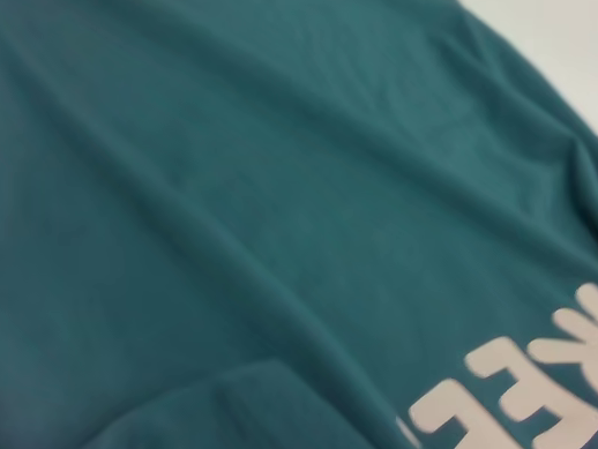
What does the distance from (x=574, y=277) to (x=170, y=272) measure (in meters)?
0.20

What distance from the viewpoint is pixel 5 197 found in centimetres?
26.1

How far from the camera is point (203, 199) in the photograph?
302 mm

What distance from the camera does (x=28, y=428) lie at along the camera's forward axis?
203 mm

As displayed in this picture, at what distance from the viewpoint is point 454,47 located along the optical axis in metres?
0.47

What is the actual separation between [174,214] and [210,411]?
0.288ft

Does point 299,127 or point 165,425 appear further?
point 299,127

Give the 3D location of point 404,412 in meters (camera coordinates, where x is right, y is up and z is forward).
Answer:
(0.039, -0.071, 0.265)

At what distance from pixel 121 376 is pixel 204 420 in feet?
0.10

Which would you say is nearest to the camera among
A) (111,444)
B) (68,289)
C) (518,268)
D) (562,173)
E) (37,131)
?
(111,444)

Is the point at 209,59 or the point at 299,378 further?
the point at 209,59

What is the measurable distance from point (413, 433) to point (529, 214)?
6.23 inches

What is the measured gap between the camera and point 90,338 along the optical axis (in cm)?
23.7

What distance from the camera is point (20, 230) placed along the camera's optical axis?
10.08 inches

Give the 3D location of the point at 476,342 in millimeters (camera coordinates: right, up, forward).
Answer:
(75, -50, 303)

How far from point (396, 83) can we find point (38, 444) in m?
0.30

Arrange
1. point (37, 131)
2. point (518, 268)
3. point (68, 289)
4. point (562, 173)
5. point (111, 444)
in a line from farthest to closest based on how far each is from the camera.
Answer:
point (562, 173)
point (518, 268)
point (37, 131)
point (68, 289)
point (111, 444)

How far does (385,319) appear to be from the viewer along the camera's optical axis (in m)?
0.29

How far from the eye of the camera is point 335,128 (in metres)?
0.36

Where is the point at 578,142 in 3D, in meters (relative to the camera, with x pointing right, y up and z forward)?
(0.158, 0.046, 0.407)

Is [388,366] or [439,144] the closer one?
[388,366]

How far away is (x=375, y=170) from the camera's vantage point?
1.176 ft

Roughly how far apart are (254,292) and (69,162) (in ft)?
0.31
